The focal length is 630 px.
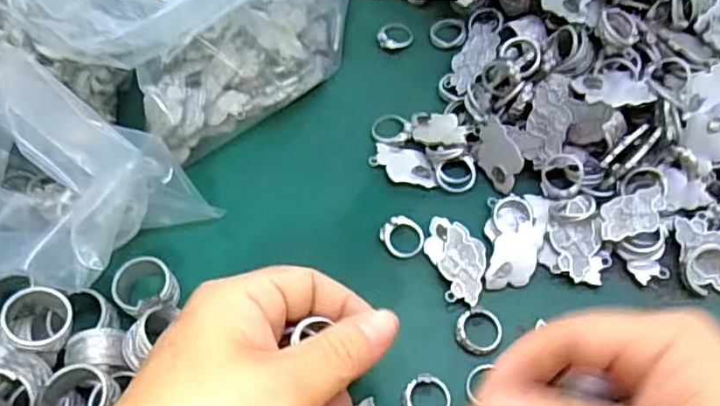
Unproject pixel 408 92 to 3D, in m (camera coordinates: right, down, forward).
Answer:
(0.028, -0.064, 0.361)

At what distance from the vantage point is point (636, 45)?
0.33 meters

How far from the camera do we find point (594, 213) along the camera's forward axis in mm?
296

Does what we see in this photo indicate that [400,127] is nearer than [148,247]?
No

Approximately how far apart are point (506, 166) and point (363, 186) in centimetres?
7.5

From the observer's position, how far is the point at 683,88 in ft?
1.03

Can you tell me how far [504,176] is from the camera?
1.056ft

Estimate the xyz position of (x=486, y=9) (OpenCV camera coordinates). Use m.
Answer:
(0.077, -0.118, 0.381)

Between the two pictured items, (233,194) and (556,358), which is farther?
(233,194)

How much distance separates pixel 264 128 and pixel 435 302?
14.2 centimetres

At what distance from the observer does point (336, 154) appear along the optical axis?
34.6 cm

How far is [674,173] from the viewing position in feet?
1.01

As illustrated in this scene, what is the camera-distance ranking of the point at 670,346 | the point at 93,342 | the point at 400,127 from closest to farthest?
the point at 670,346
the point at 93,342
the point at 400,127

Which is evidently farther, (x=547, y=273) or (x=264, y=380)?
(x=547, y=273)

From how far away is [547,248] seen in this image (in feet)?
0.99

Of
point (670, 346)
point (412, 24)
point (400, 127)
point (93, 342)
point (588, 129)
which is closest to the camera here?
point (670, 346)

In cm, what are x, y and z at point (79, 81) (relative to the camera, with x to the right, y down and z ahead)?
(-14.7, -6.3, 33.0)

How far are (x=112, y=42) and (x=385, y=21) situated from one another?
0.18 m

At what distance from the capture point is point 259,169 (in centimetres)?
34.6

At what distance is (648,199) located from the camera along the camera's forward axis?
0.30m

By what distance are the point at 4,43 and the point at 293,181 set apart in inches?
6.09

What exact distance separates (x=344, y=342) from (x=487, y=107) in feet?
0.56

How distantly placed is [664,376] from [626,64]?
0.19 metres
